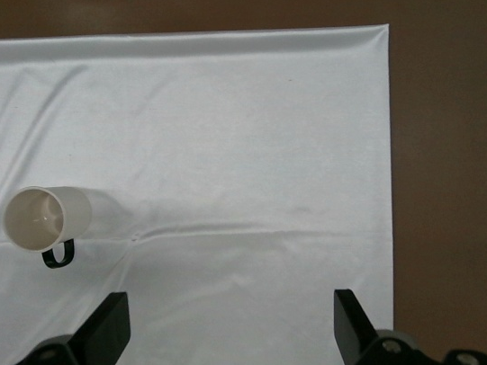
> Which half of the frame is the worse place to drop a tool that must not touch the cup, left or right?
left
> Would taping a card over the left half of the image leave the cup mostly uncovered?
no
